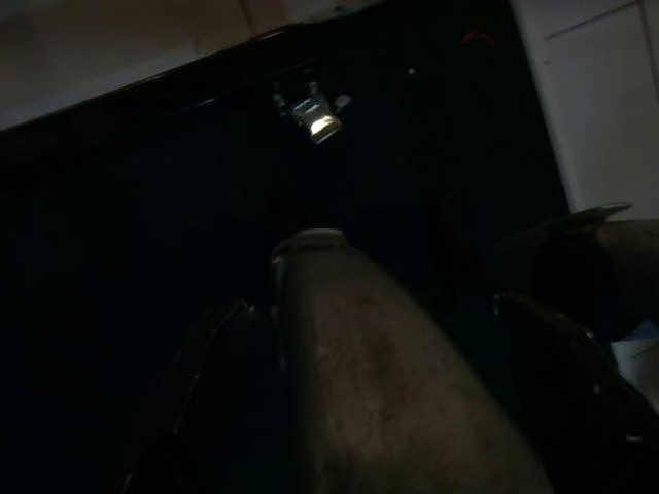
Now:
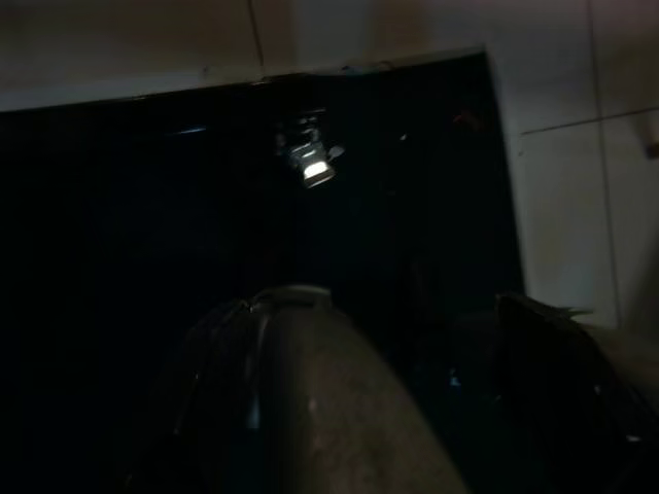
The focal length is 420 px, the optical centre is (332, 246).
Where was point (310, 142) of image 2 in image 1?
[310, 96]
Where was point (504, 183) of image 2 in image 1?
[531, 99]
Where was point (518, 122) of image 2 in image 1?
[539, 27]
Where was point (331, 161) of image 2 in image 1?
[338, 112]
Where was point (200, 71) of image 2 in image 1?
[191, 46]
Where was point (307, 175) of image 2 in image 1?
[313, 131]
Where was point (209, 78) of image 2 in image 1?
[202, 51]
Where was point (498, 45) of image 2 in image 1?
out of view
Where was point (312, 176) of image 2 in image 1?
[318, 131]
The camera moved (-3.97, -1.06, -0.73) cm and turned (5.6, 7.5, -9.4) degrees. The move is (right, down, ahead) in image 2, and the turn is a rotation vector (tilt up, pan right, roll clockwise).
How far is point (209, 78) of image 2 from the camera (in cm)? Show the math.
In image 1: (202, 51)
Lens distortion: small
With the camera's turn undone = (202, 51) rotated by (-5.6, -7.5, 9.4) degrees = (177, 69)
Parallax in x = 177 - 209 = -32 px
Pixels from centre = 177 - 332 = -155 px
Depth = (focal length * move right - pixels from centre * move ahead) / parallax = (420 * (-3.97) - (-155) * (-0.73)) / (-32) = (-1667.4 - 113.15) / (-32) = -1780.55 / (-32) = 55.6 cm
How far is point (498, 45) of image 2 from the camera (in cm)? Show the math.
In image 1: out of view, so can't triangulate
Depth ≈ 65.5 cm
